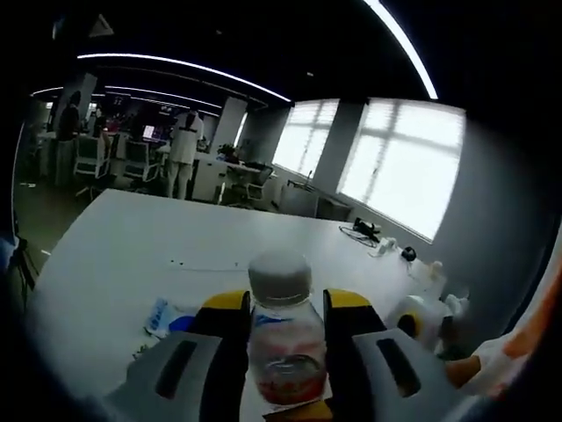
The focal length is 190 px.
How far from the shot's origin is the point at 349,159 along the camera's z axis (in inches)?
114.26

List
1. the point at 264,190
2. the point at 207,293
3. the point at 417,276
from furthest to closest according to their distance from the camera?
1. the point at 264,190
2. the point at 417,276
3. the point at 207,293

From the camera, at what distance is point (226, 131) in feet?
17.466

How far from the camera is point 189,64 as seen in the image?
2.552 metres

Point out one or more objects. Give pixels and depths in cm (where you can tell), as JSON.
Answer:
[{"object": "white worktop", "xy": [176, 238], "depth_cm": 61.8}, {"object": "clear plastic water bottle", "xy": [283, 338]}]

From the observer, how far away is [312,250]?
96.0 cm

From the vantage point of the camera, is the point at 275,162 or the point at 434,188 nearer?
the point at 434,188

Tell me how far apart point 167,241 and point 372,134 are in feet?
9.838

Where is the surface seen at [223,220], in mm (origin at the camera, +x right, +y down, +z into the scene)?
(-330, 60, 931)

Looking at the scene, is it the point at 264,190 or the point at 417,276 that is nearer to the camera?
the point at 417,276

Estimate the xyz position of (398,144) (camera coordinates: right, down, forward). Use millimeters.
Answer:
(1610, -924, 2204)

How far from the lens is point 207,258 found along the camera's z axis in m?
0.595

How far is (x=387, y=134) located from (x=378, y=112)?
481 millimetres

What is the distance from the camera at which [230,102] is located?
198.07 inches

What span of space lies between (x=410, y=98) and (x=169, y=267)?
10.759ft

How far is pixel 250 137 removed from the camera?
19.773 ft

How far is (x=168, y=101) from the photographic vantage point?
13.652 feet

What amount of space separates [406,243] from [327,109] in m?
3.057
